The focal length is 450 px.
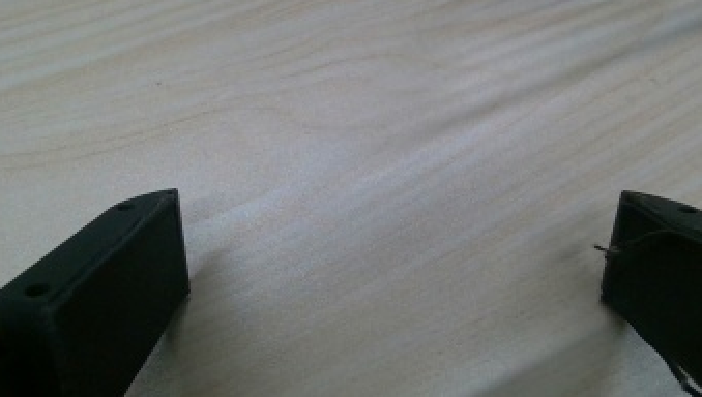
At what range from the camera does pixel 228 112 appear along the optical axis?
0.121 meters

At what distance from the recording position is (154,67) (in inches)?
5.04

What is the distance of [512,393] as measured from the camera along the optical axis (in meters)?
0.090

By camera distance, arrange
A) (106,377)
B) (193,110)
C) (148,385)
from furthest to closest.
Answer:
(193,110) > (148,385) > (106,377)

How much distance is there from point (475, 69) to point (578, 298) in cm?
6.6

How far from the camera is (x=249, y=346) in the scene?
0.095 meters

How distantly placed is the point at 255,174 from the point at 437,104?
0.052 metres

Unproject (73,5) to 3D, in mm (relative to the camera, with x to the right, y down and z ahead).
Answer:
(-87, -61, 139)

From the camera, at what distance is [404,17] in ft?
0.440

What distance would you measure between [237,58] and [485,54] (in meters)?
0.071

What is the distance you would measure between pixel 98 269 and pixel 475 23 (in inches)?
4.64

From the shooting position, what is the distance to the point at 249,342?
9.5 cm

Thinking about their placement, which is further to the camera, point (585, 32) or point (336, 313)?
point (585, 32)

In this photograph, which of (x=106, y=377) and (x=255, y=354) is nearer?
(x=106, y=377)

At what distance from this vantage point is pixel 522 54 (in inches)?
5.01

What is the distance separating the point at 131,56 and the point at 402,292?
0.335 ft

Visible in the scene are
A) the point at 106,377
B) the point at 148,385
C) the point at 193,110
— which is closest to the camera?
the point at 106,377

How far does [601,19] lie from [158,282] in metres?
0.139

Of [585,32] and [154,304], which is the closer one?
[154,304]

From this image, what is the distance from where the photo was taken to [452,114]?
0.390 ft

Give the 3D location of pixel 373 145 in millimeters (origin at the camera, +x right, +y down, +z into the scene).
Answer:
(6, -14, 115)

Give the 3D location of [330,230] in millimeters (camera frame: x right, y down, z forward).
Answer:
(-5, 7, 106)

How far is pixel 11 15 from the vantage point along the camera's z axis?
0.138 m
